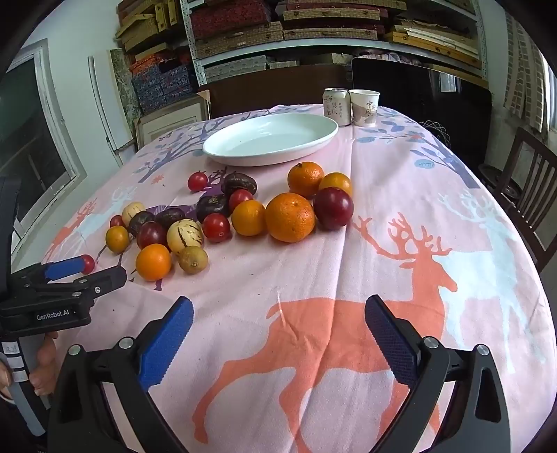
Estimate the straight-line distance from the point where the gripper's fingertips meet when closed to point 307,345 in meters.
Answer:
0.041

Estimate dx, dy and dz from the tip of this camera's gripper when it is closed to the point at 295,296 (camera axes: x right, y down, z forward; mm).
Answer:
(11, 9, 33)

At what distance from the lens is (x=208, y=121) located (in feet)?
2.107

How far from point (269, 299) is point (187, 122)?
54.73 inches

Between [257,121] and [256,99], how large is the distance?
83.5 cm

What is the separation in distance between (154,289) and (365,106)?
501mm

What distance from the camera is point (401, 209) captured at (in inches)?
8.45

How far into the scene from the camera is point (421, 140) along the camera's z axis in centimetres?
31.6

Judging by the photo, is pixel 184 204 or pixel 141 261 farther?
pixel 184 204

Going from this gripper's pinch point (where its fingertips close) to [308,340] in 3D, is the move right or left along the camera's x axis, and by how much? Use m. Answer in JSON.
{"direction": "right", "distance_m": 0.018}

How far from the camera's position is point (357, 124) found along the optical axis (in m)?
0.428

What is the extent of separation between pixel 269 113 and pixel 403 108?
990 mm

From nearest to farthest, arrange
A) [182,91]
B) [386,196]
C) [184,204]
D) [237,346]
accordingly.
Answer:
1. [237,346]
2. [386,196]
3. [184,204]
4. [182,91]

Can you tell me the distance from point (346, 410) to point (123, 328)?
0.203 metres

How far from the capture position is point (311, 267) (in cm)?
18.1

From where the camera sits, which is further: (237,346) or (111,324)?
(111,324)

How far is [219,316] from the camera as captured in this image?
15.6cm

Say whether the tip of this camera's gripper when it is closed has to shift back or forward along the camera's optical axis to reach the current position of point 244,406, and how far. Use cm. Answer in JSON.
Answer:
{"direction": "back", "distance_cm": 2.5}

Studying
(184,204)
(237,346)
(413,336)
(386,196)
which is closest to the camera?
(413,336)

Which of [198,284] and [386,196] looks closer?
[198,284]

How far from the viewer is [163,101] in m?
1.176

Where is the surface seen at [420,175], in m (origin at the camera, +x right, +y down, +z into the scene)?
(0.200, -0.089, 0.250)

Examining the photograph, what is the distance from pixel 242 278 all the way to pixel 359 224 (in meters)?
0.126

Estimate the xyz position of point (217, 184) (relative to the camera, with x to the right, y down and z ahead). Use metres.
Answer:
(-0.096, -0.082, 0.312)

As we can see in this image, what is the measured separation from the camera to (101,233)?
0.921 feet

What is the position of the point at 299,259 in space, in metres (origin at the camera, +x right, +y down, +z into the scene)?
(0.017, 0.019, 0.188)

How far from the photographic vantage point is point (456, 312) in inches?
4.82
